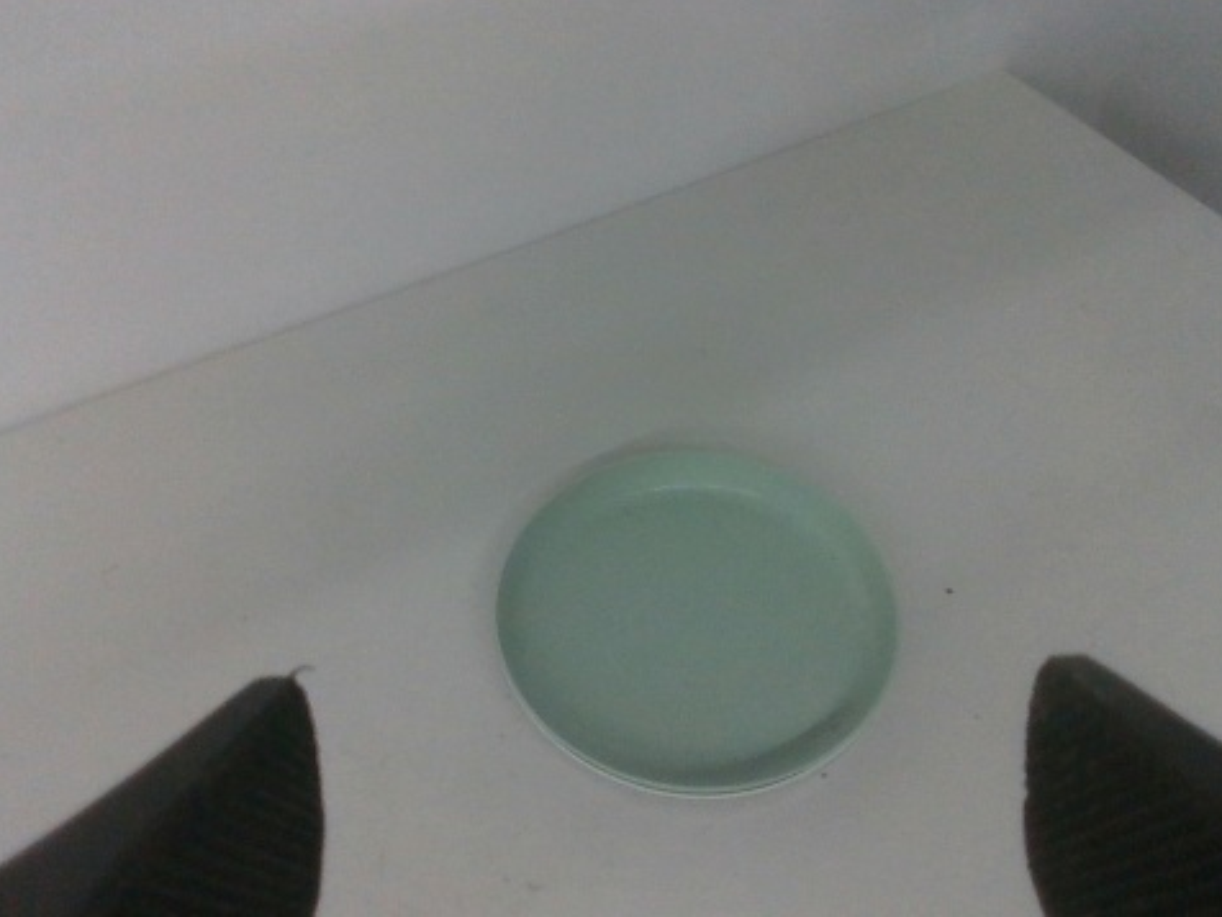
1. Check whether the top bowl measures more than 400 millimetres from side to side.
No.
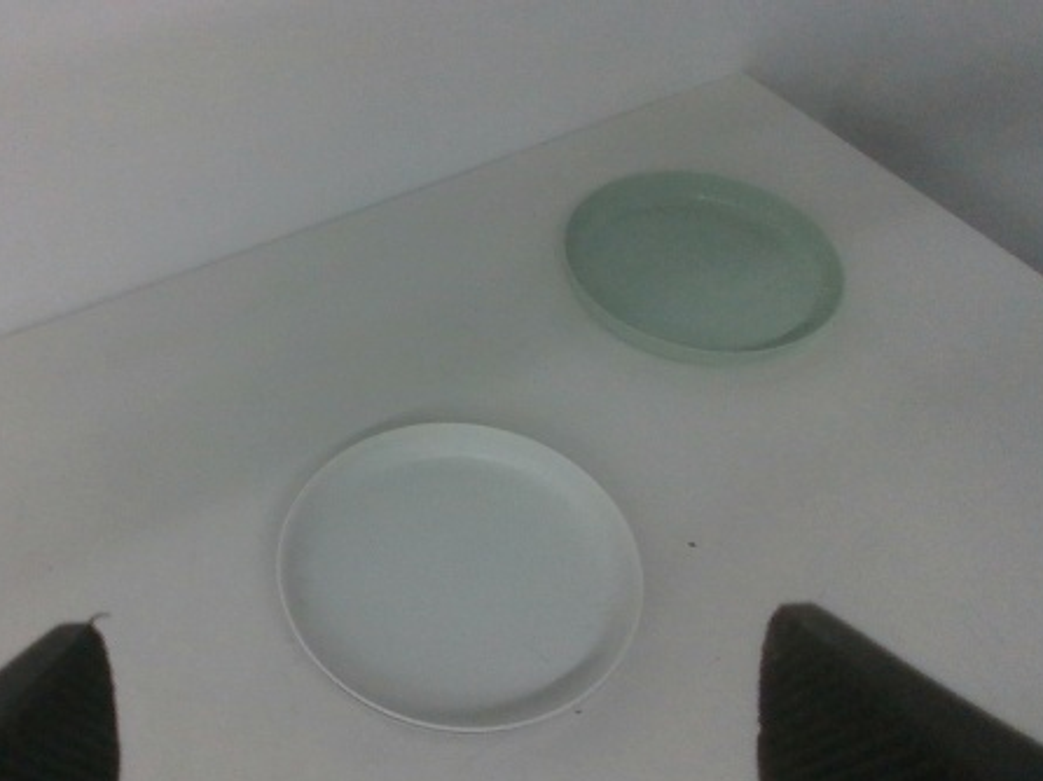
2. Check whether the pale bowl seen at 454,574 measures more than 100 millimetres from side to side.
Yes.
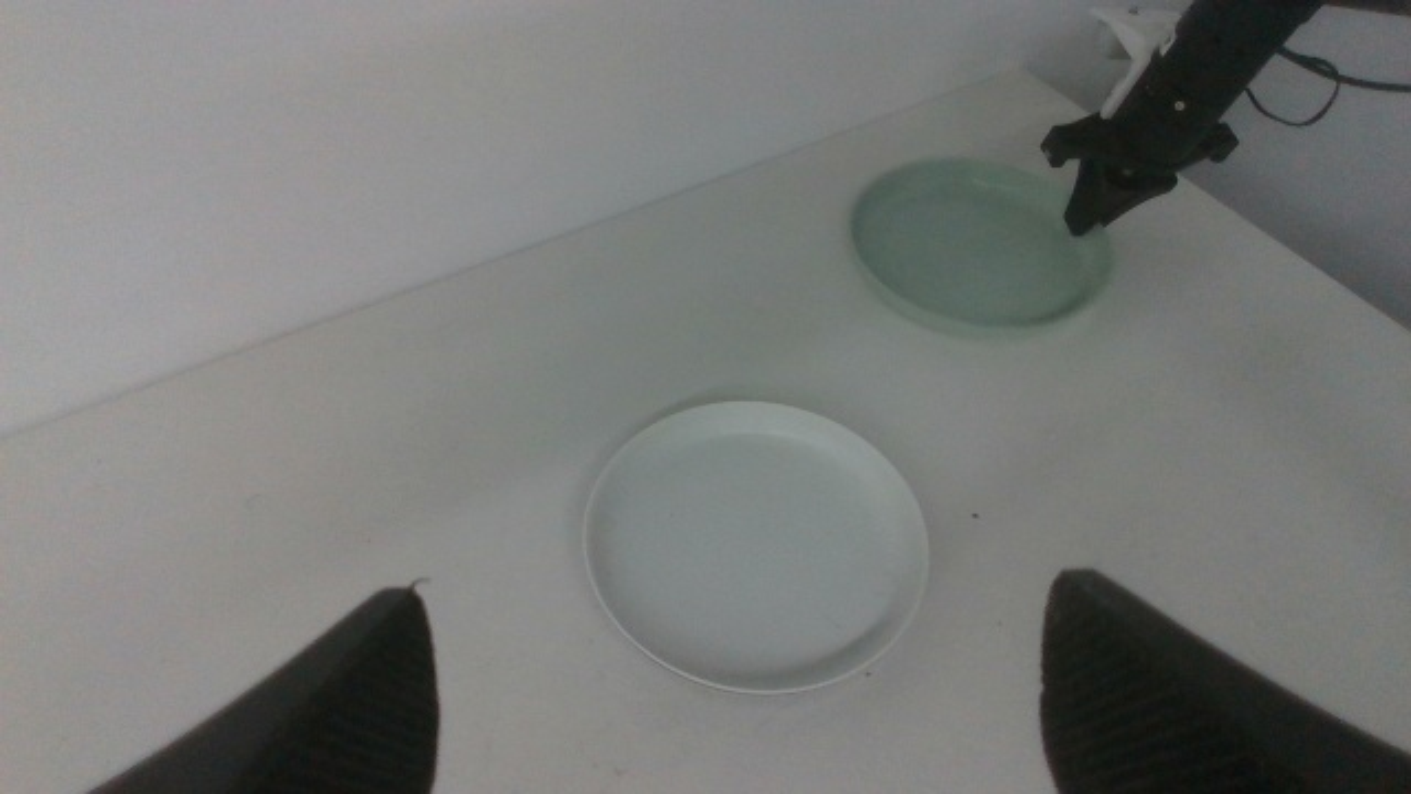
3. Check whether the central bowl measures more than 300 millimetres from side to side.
No.
